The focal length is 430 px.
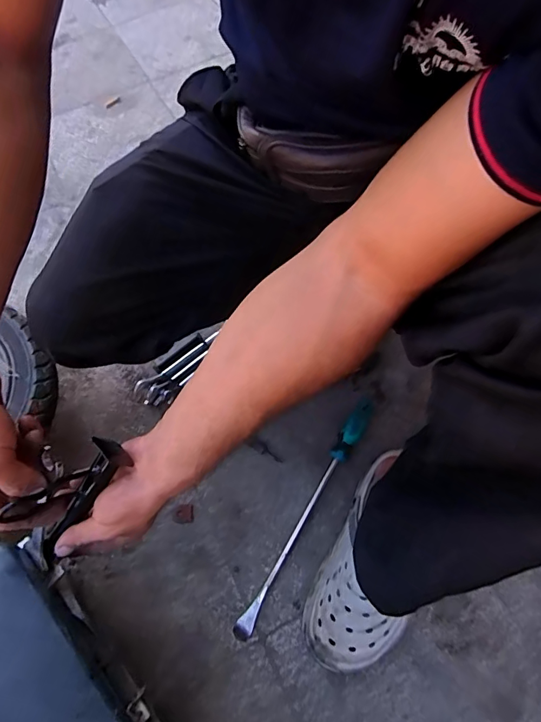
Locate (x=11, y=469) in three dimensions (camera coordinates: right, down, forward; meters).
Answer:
(-0.193, 0.081, 0.322)

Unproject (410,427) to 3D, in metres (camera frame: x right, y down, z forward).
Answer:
(0.214, 0.102, 0.663)

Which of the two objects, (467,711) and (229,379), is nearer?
(229,379)

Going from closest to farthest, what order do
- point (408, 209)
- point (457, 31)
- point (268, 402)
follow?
point (457, 31)
point (408, 209)
point (268, 402)

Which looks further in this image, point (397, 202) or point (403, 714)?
point (403, 714)

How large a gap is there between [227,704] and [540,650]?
0.401 m

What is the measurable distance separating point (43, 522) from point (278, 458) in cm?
37.2

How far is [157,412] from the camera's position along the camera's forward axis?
709 mm

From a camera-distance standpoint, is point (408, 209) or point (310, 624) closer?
point (408, 209)

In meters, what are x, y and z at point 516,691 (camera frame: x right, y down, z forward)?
(0.303, 0.406, 0.531)

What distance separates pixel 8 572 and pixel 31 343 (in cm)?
31.0

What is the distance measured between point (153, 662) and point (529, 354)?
589 millimetres

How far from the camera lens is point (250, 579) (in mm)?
598

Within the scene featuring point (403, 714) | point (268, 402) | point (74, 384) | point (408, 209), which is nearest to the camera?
point (408, 209)

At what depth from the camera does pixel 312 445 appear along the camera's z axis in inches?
26.52

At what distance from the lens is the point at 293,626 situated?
1.877 ft

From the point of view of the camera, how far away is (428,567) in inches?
12.60

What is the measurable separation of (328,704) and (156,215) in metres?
0.621

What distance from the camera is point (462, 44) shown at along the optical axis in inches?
7.61

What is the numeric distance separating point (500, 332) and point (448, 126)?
0.108m

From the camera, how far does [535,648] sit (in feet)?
1.811

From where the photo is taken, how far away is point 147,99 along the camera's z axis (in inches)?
42.62

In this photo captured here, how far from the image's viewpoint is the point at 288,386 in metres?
0.343
